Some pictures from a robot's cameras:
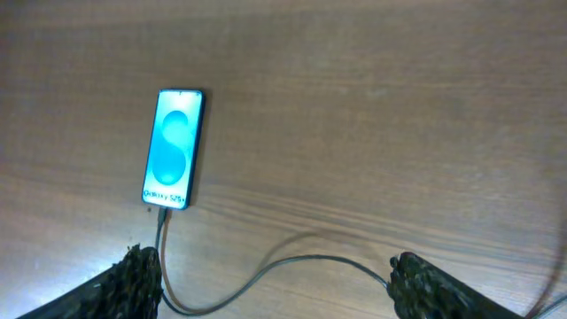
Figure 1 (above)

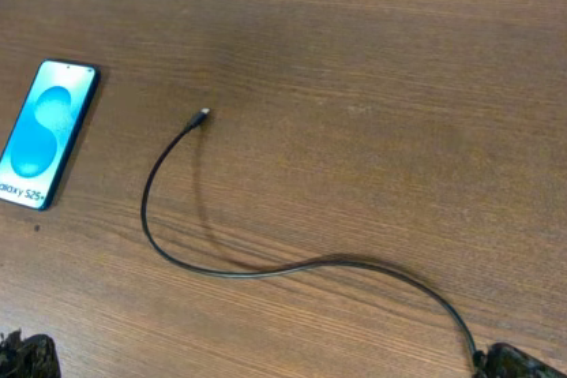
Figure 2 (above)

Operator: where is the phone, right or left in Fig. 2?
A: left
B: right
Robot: A
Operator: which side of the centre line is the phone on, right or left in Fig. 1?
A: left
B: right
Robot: A
